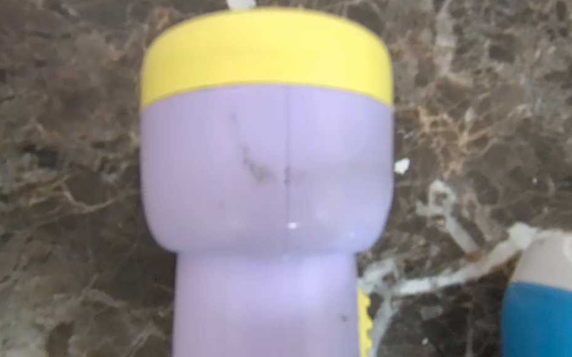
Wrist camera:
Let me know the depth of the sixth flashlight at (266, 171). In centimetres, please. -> about 6.8 cm
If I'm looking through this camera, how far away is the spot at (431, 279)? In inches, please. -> about 4.3 in
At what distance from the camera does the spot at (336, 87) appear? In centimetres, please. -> about 7.2 cm
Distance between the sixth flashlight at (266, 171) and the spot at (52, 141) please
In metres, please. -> about 0.059 m
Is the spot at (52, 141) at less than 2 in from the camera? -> no
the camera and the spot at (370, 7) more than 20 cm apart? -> no
